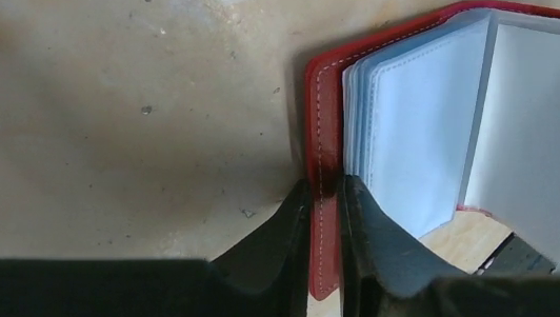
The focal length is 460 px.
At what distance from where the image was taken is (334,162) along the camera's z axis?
0.483 ft

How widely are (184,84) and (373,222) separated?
0.055 meters

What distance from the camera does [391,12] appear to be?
0.138 meters

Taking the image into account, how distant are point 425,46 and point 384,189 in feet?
0.169

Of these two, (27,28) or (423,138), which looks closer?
(27,28)

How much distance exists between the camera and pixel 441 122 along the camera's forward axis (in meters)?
0.159

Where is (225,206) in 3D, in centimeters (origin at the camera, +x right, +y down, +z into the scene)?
(-1.5, 1.4, 13.8)

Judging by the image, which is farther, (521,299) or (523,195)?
(523,195)

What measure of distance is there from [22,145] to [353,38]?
89mm

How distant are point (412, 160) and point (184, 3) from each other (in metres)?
0.097

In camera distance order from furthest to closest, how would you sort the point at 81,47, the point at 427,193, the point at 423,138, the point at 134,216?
the point at 427,193 > the point at 423,138 > the point at 134,216 > the point at 81,47

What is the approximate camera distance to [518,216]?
7.01 inches

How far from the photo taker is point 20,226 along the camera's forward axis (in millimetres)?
106

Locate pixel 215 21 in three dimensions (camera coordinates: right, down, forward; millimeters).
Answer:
(-15, -32, 108)

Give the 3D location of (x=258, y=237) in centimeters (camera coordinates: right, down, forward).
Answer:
(-0.4, 1.6, 9.8)

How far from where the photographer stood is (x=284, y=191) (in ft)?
0.488

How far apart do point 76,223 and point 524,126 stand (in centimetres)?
15.0

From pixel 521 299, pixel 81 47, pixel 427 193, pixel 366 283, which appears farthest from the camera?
pixel 427 193

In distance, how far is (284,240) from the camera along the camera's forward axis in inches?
3.75

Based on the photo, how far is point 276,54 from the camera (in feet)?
0.400

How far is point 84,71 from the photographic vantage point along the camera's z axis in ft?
0.320

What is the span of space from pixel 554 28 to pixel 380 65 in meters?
0.063

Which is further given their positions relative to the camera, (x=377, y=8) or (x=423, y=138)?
(x=423, y=138)
